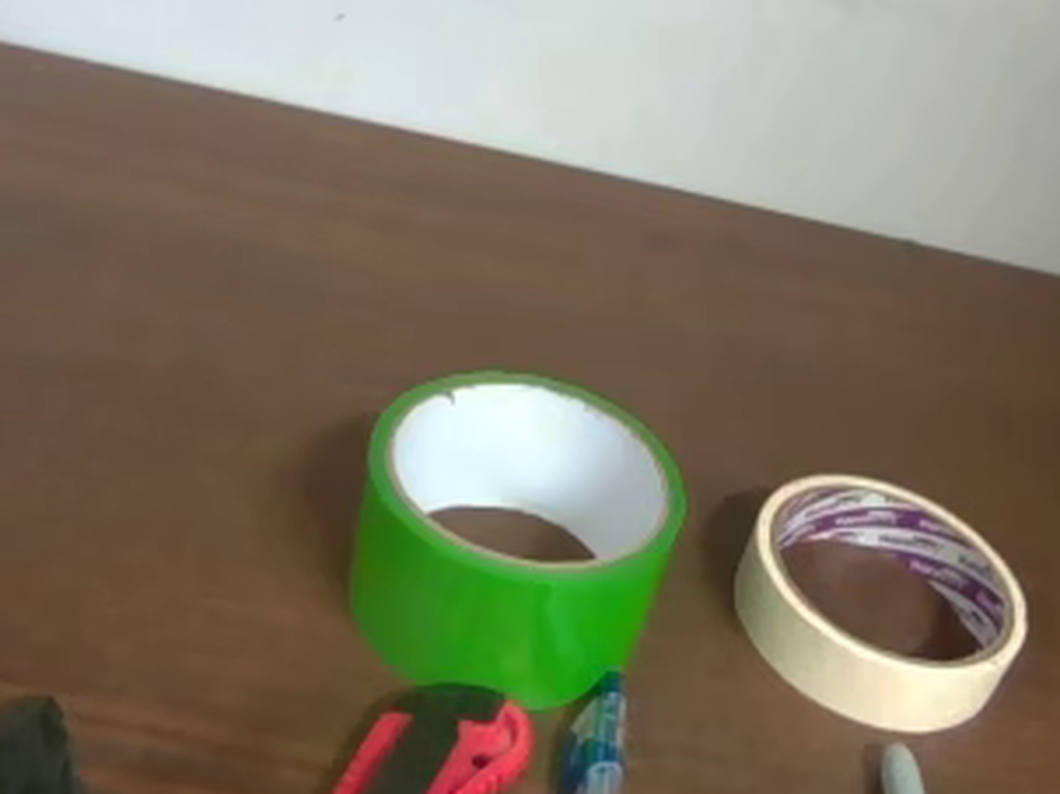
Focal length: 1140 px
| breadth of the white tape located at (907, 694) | 8.3 centimetres. |
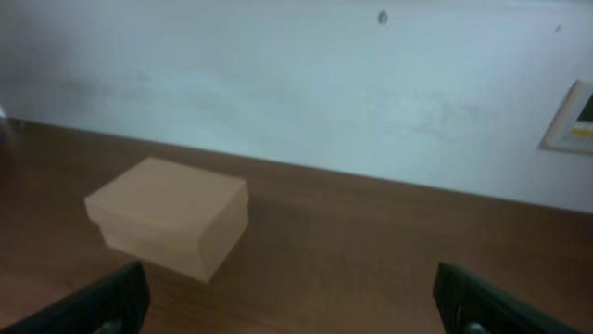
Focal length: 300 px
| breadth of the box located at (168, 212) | 22.2 centimetres. |
